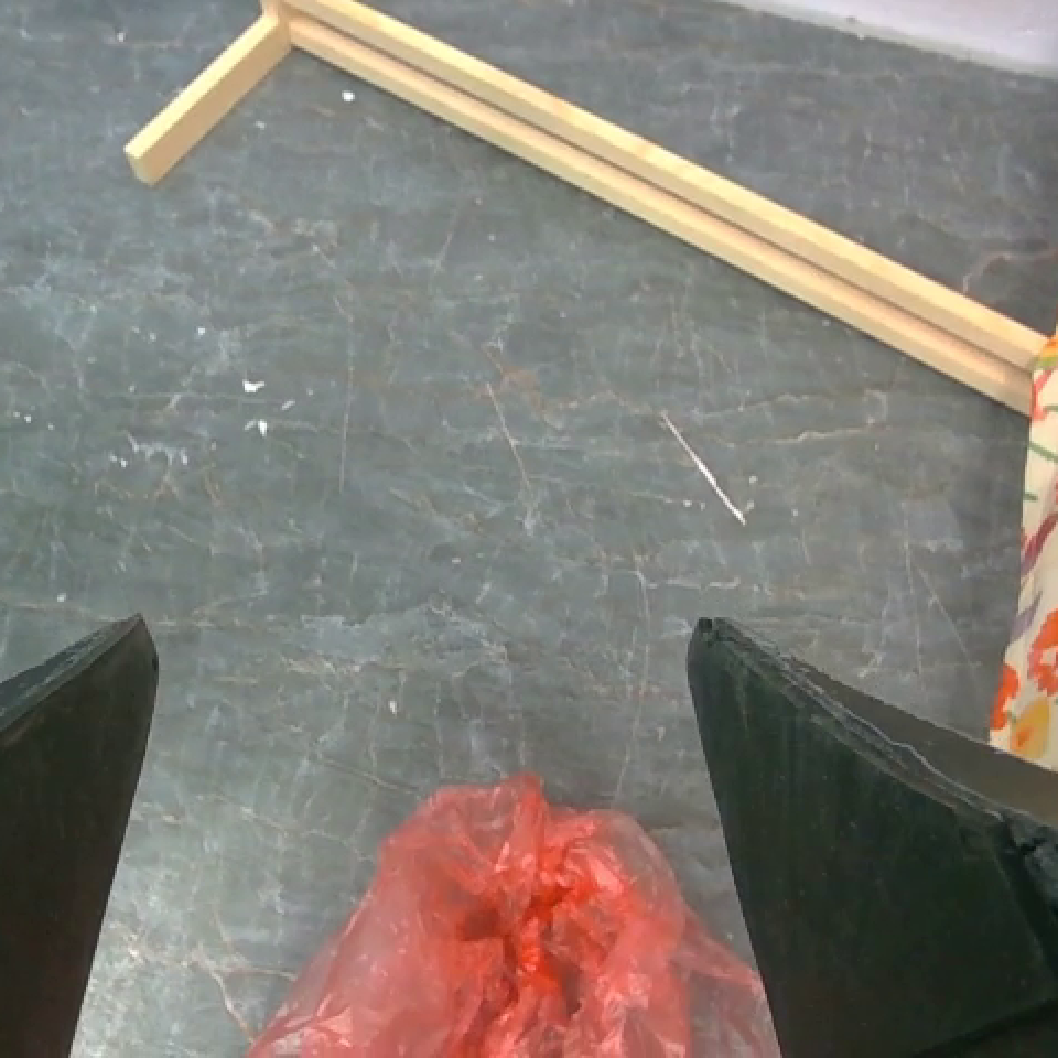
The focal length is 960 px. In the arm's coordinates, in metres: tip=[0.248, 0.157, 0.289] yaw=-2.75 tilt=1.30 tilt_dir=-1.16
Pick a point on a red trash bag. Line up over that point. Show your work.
Red trash bag: at (521, 948)
Going straight down, the gripper lands at: (459, 810)
Gap right in the picture ≈ 0.021 m
Gap up in the picture ≈ -0.046 m
Picture right, in the arm's axes = (cos(yaw), sin(yaw)) = (cos(-2.75), sin(-2.75)) = (-0.924, -0.382)
Picture up, in the arm's axes = (-sin(yaw), cos(yaw)) = (0.382, -0.924)
Move = gap right * picture right + gap up * picture up = 0.021 * (-0.924, -0.382) + (-0.046) * (0.382, -0.924) = (-0.037, 0.034) m
New position = tip + move = (0.248, 0.157) + (-0.037, 0.034) = (0.211, 0.191) m
Distance to move = sqrt((-0.037)^2 + 0.034^2) = 0.050 m
Lined up before the move (within 0.02 m)? 0.050 >= 0.02, so no
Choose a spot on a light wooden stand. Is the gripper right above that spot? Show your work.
Light wooden stand: at (787, 252)
Going straight down, the gripper lands at: (459, 810)
Gap right in the picture ≈ 0.168 m
Gap up in the picture ≈ 0.278 m
Picture right, in the arm's axes = (cos(yaw), sin(yaw)) = (cos(-2.75), sin(-2.75)) = (-0.924, -0.382)
Picture up, in the arm's axes = (-sin(yaw), cos(yaw)) = (0.382, -0.924)
Move = gap right * picture right + gap up * picture up = 0.168 * (-0.924, -0.382) + 0.278 * (0.382, -0.924) = (-0.049, -0.321) m
New position = tip + move = (0.248, 0.157) + (-0.049, -0.321) = (0.199, -0.164) m
Distance to move = sqrt((-0.049)^2 + (-0.321)^2) = 0.325 m
Lined up (within 0.02 m)? 0.325 >= 0.02, so no
